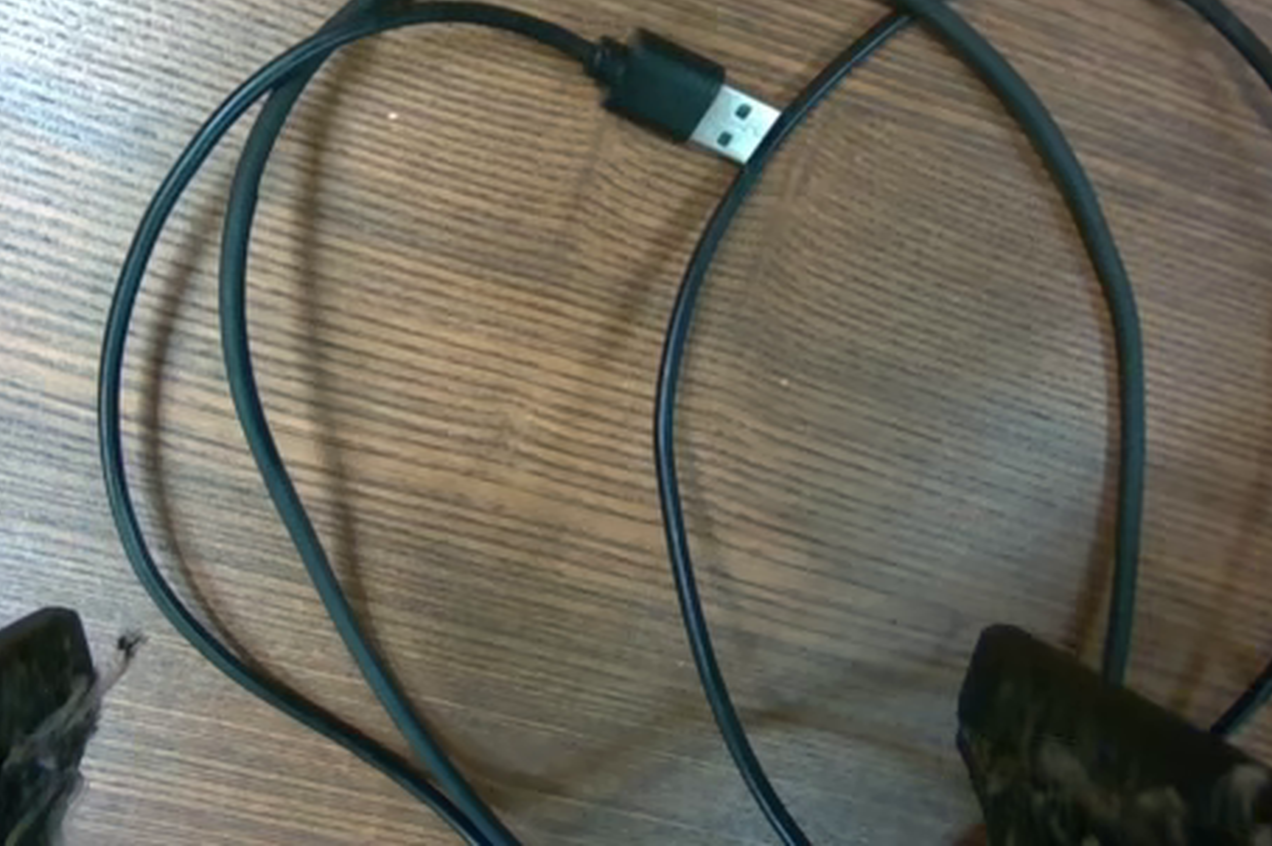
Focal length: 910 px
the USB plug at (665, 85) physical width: 0.014 meters
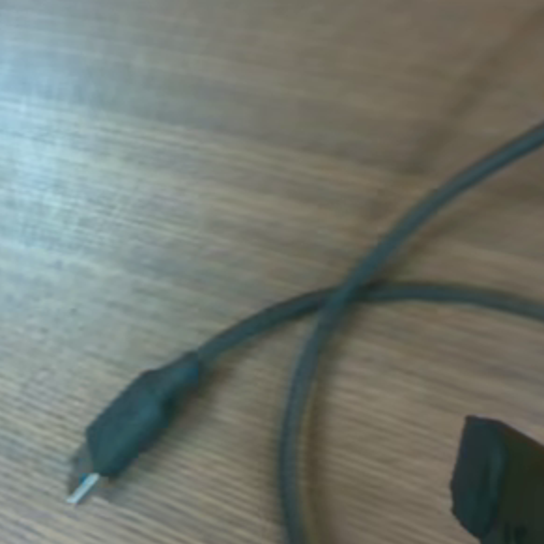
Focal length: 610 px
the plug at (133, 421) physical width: 0.015 meters
